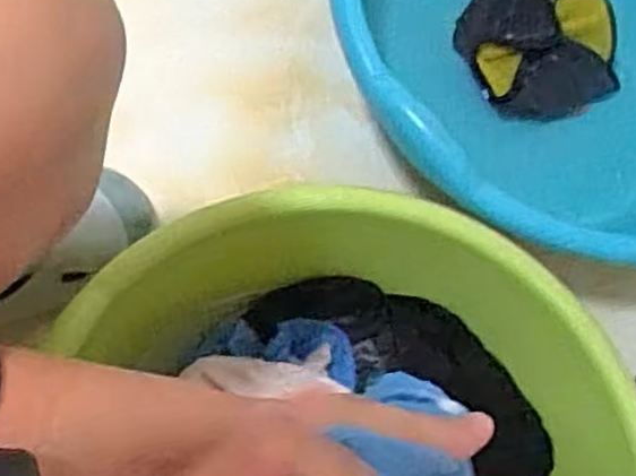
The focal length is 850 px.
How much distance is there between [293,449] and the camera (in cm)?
25.3

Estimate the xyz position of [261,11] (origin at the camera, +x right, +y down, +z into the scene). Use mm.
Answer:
(-55, -222, 833)

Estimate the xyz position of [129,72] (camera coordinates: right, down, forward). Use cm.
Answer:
(-18.0, -15.8, 80.1)

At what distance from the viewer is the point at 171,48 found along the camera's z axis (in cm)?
81.1

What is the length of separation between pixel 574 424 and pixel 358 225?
23.2 cm

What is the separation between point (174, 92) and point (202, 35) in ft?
0.213

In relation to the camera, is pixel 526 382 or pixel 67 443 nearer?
pixel 67 443

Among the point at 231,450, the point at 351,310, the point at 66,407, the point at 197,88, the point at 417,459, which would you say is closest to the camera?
the point at 231,450

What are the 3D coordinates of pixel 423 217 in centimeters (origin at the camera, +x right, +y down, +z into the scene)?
(7.6, -1.5, 61.5)

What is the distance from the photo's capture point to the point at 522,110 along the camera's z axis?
0.802 metres

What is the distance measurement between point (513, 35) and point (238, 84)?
0.264m

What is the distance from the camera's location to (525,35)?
81.7 centimetres

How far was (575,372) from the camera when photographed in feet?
2.134

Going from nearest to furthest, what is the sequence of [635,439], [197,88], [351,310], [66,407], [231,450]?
[231,450]
[66,407]
[635,439]
[351,310]
[197,88]

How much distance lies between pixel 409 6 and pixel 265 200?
0.942 ft

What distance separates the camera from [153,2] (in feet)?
2.695

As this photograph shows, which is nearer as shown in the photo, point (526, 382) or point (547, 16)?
point (526, 382)

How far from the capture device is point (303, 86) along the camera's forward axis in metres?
0.818

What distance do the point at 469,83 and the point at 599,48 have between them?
124 mm

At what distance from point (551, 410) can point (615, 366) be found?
69mm

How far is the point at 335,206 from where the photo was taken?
61.3cm

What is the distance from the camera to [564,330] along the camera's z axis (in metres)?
0.638

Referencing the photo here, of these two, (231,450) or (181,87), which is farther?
(181,87)
